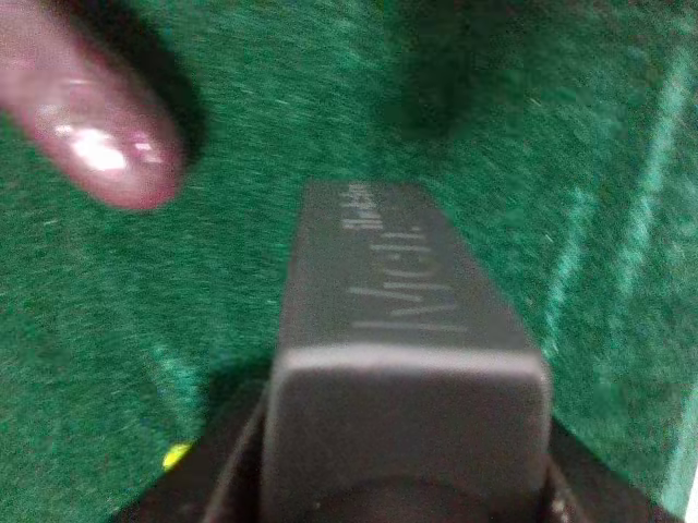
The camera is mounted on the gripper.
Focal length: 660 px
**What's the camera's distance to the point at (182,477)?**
Approximately 8.8 cm.

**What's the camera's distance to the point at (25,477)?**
Approximately 29.2 cm.

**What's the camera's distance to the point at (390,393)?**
Approximately 7.9 cm.

